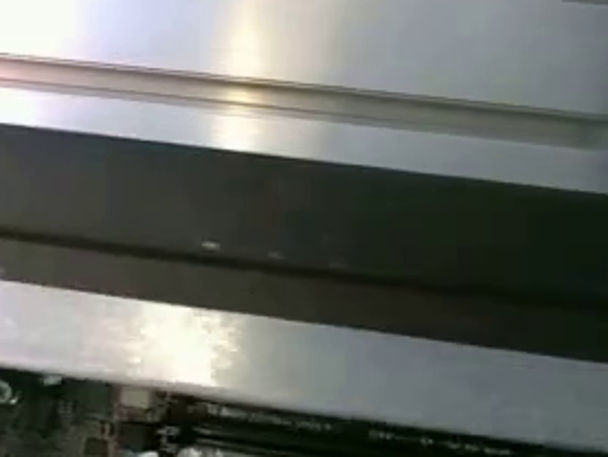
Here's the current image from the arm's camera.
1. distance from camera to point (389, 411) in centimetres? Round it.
6 cm
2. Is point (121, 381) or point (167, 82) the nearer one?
Point (121, 381)
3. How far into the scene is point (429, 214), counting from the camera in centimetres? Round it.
6 cm
